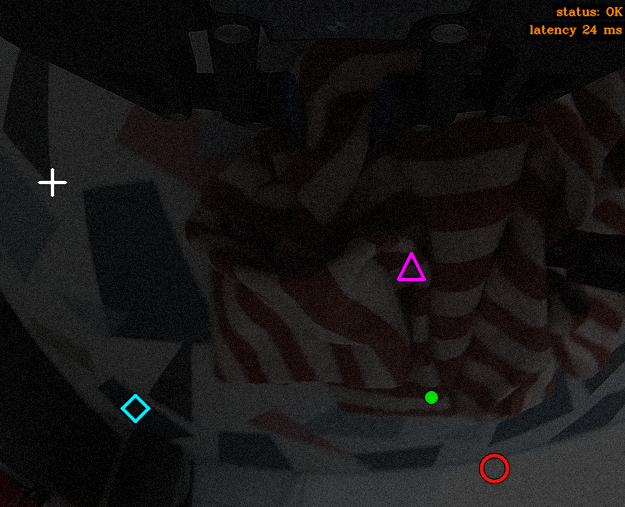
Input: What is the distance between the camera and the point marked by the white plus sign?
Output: 202 mm
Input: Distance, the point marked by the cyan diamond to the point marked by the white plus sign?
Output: 290 mm
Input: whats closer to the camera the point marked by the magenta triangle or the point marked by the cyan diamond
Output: The point marked by the magenta triangle
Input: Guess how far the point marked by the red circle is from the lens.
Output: 380 mm
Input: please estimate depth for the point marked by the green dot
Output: 181 mm
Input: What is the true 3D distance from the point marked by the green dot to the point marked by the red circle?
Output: 335 mm
